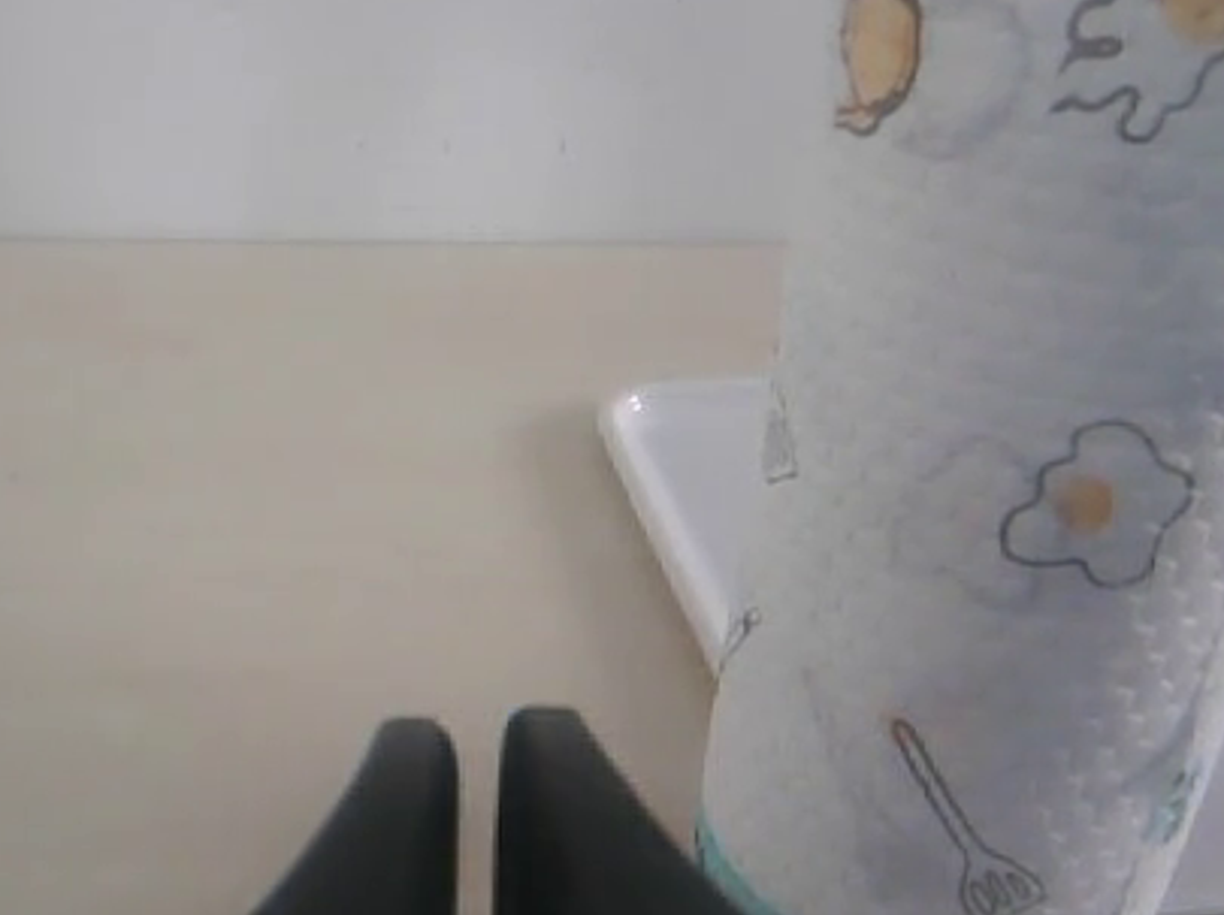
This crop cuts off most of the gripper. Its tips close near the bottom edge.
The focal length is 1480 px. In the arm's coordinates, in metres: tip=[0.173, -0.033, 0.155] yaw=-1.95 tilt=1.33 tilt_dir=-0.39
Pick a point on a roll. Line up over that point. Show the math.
Roll: pixel (1062, 496)
Spot straight below the gripper: below the image
Gap right in the image ≈ 0.075 m
Gap up in the image ≈ 0.078 m
Image right, in the arm's axes = (cos(yaw), sin(yaw)) = (cos(-1.95), sin(-1.95)) = (-0.370, -0.929)
Image up, in the arm's axes = (-sin(yaw), cos(yaw)) = (0.929, -0.370)
Move = gap right × image right + gap up × image up = 0.075 × (-0.370, -0.929) + 0.078 × (0.929, -0.370) = (0.045, -0.099) m
Goal = tip + move = (0.173, -0.033) + (0.045, -0.099) = (0.218, -0.132) m
Length of the move = √(0.045² + (-0.099)²) = 0.109 m
Lined up before the move (within 0.02 m)? 0.109 ≥ 0.02, so no
